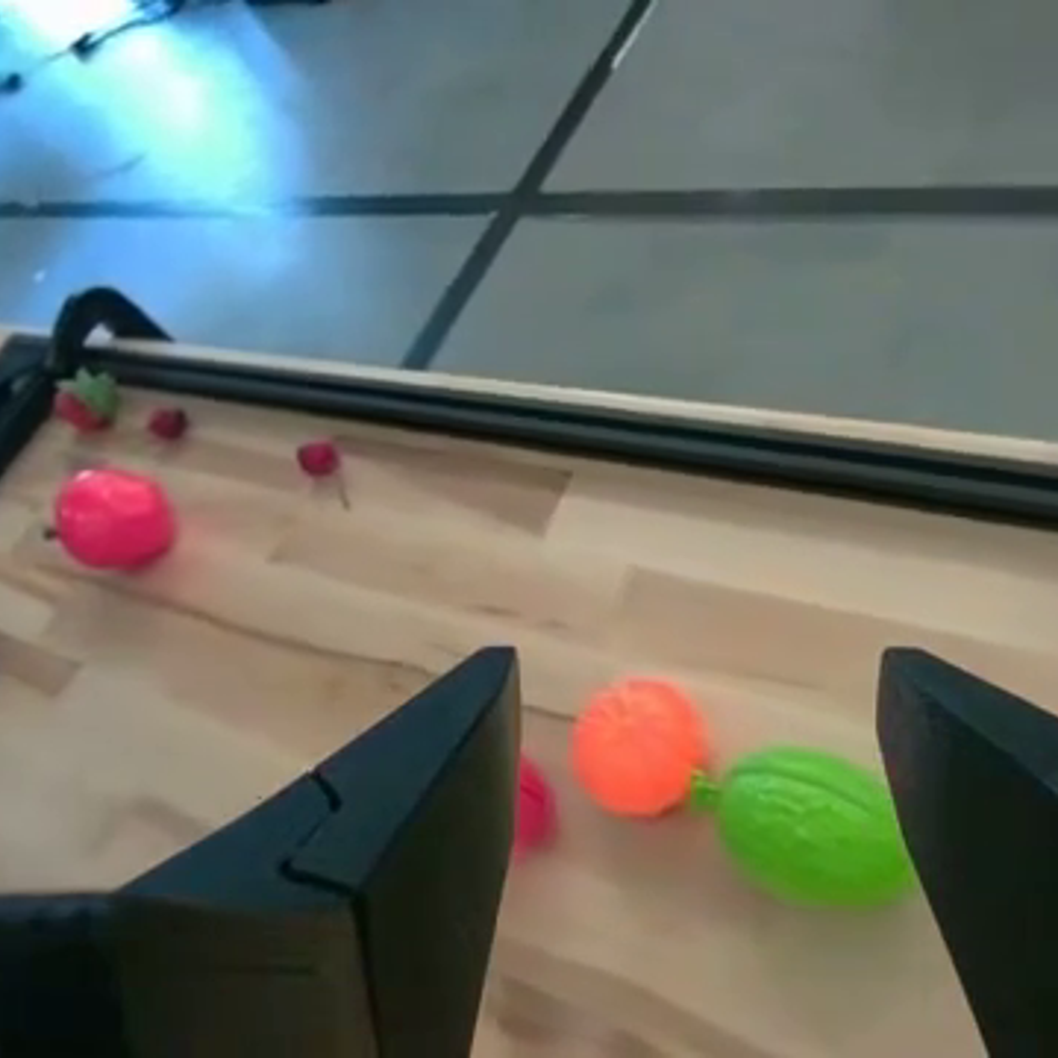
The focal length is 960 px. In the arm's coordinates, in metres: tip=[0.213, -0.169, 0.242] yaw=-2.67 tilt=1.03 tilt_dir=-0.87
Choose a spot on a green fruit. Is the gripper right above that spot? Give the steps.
Green fruit: pixel (803, 806)
Where the gripper would land: (954, 1030)
Offset right in the picture ~ -0.032 m
Offset up in the picture ~ 0.061 m
Picture right, in the arm's axes = (cos(yaw), sin(yaw)) = (cos(-2.67), sin(-2.67)) = (-0.891, -0.454)
Picture up, in the arm's axes = (-sin(yaw), cos(yaw)) = (0.454, -0.891)
Move = offset right * picture right + offset up * picture up = -0.032 * (-0.891, -0.454) + 0.061 * (0.454, -0.891) = (0.056, -0.040) m
New position = tip + move = (0.213, -0.169) + (0.056, -0.040) = (0.269, -0.209) m
Distance to move = sqrt(0.056**2 + (-0.040)**2) = 0.069 m
Lined up (within 0.02 m)? 0.069 >= 0.02, so no
